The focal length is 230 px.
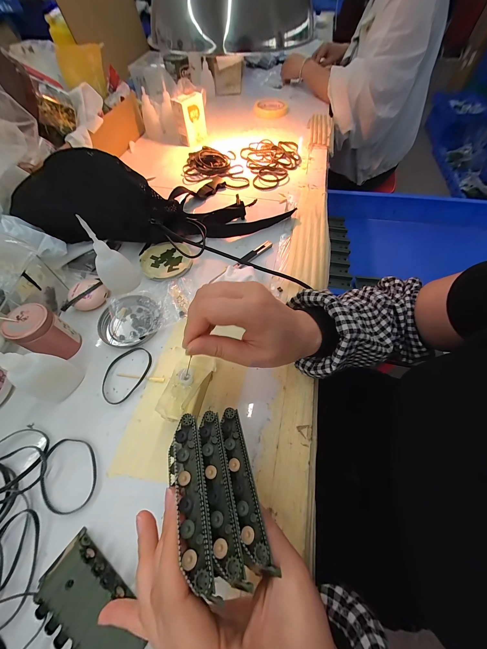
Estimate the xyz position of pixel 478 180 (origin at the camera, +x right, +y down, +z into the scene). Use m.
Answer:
(1.830, -1.121, 1.793)

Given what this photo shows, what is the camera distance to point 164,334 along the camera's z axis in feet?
0.979

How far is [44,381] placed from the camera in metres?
0.227

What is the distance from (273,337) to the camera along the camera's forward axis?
188 millimetres

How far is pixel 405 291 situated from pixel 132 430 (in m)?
0.374

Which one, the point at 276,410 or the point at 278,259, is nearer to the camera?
the point at 276,410

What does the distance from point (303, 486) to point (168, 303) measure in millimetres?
264

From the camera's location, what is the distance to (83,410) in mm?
256

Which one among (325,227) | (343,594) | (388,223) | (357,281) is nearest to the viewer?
(343,594)

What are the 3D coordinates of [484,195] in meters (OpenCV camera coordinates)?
(1.809, -0.969, 1.729)

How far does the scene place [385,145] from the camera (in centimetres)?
81.1

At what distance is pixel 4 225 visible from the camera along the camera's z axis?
30.8 centimetres

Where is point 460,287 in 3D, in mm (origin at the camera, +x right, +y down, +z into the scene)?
(234, -40, 249)

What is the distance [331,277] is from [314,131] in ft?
1.340

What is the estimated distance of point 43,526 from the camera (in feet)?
0.672

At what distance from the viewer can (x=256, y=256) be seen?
37.1cm

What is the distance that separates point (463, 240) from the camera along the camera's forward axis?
25.92 inches

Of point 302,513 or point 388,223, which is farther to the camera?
point 388,223

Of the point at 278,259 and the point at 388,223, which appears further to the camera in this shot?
the point at 388,223

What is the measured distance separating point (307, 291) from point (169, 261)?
23.6 cm

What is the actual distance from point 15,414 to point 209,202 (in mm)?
436

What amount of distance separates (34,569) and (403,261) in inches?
37.52

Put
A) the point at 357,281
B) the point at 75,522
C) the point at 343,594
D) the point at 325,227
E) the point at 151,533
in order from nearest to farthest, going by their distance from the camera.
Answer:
the point at 151,533 < the point at 343,594 < the point at 75,522 < the point at 325,227 < the point at 357,281
